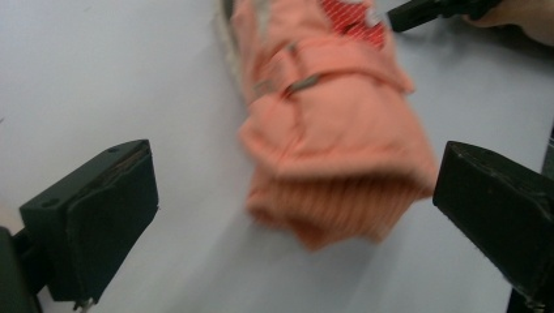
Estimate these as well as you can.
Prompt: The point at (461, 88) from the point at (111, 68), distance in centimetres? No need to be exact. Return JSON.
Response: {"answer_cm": 30}

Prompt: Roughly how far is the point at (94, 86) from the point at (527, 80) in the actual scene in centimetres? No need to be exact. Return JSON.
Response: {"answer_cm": 40}

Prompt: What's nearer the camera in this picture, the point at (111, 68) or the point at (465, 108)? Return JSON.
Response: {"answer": "point at (111, 68)"}

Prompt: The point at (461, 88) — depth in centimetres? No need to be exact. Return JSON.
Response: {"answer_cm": 27}

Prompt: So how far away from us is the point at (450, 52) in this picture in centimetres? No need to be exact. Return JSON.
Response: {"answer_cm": 29}

